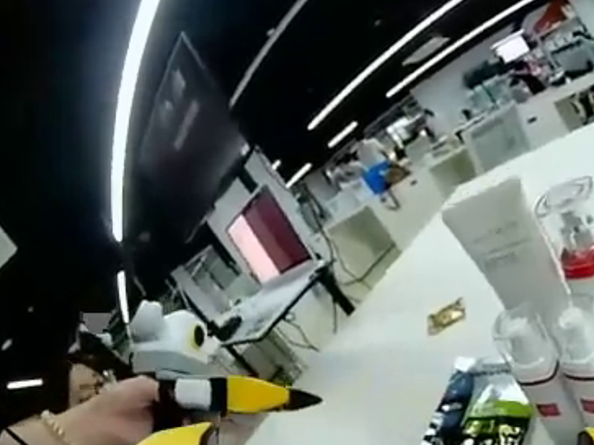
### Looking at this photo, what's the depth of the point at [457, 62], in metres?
4.753 m

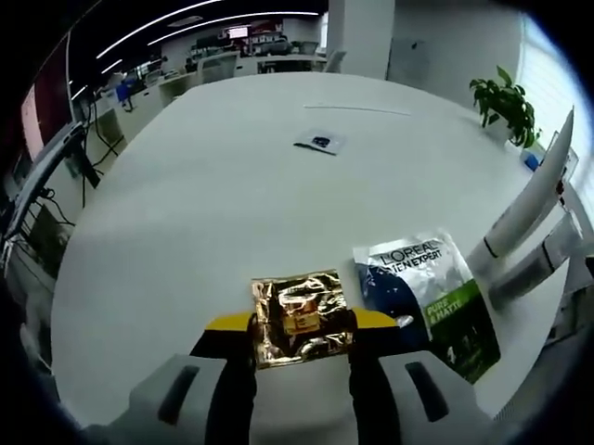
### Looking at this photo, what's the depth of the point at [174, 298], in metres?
0.124 m

